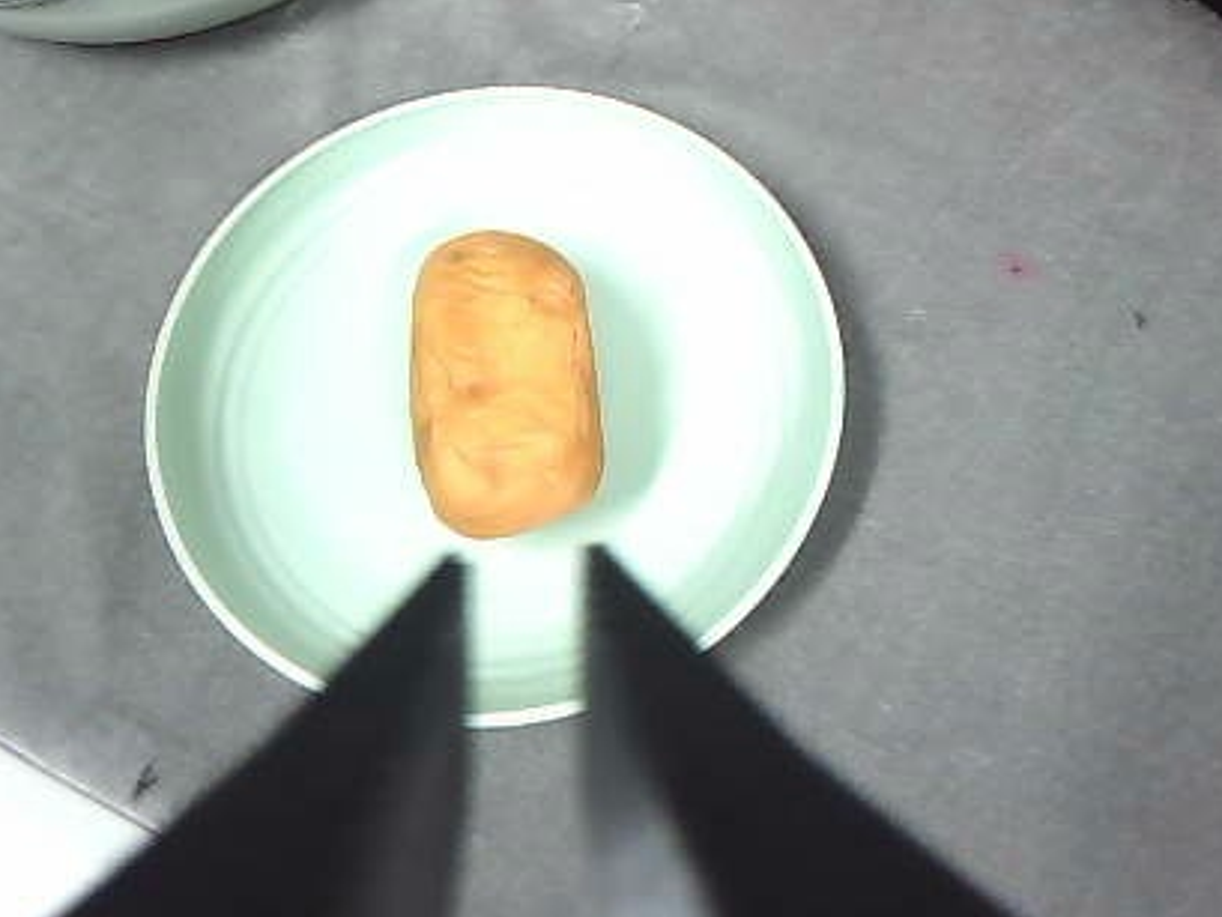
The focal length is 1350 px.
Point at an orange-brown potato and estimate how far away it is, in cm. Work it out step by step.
Pixel: (506, 410)
Opposite edges: (487, 230), (517, 531)
Span in the image = √((517 - 487)² + (531 - 230)²) = 302 px
True span ≈ 8.4 cm
Distance = focal length × true span / span in the image = 1350 × 8.4 / 302 = 37.5 cm
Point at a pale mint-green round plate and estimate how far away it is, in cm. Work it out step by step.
Pixel: (300, 527)
Opposite edges: (167, 326), (828, 476)
Span in the image = √((828 - 167)² + (476 - 326)²) = 678 px
True span ≈ 19.6 cm
Distance = focal length × true span / span in the image = 1350 × 19.6 / 678 = 39.0 cm
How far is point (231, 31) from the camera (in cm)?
49.3
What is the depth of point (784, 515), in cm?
36.4
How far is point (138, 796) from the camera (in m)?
0.36
